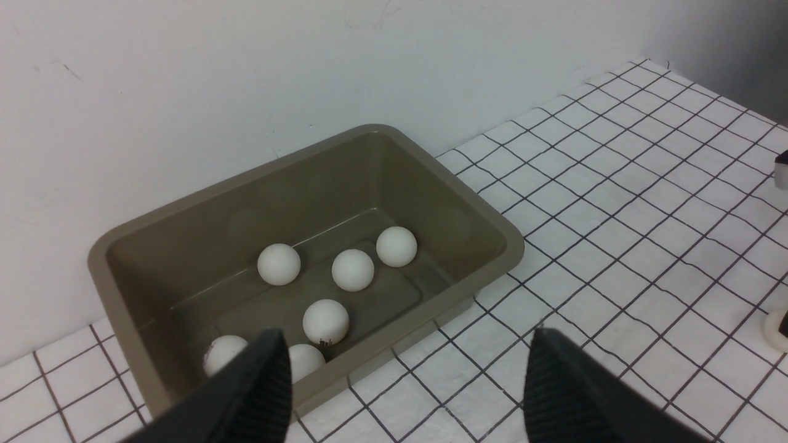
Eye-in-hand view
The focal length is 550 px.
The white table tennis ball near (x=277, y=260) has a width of 0.04 meters.
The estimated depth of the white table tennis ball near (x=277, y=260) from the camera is 0.51 meters.
